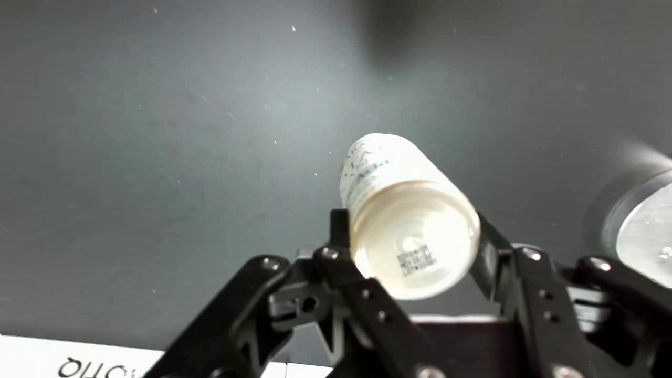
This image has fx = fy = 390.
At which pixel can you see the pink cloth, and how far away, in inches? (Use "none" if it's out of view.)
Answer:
none
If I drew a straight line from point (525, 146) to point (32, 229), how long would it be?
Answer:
Roughly 22.3 inches in a straight line.
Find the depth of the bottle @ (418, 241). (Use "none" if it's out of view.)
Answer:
Depth: 5.8 inches.
